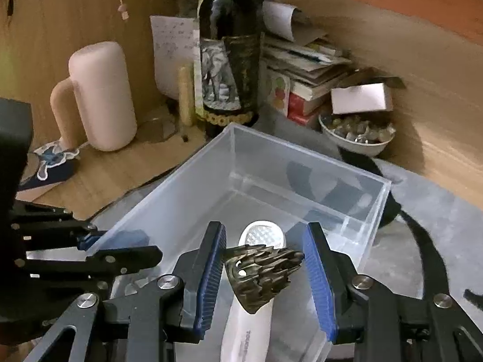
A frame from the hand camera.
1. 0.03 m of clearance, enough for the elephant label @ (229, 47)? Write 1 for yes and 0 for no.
0
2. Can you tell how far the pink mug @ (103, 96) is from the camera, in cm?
28.5
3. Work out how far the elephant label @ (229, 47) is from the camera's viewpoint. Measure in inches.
9.8
